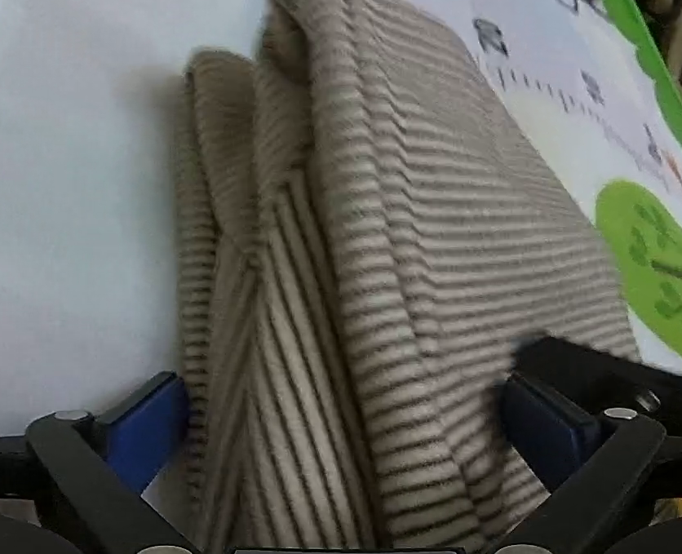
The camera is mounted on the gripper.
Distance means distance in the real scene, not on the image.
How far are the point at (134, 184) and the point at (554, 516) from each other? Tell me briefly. Somewhere around 0.151 meters.
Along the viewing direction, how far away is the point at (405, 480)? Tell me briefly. Approximately 0.111 meters.
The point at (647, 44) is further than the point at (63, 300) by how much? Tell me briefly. By about 0.415 meters.
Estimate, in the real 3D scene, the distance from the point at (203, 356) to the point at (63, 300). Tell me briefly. Close to 0.041 meters.
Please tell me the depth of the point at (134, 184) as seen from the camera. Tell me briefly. Somewhere near 0.177 meters.
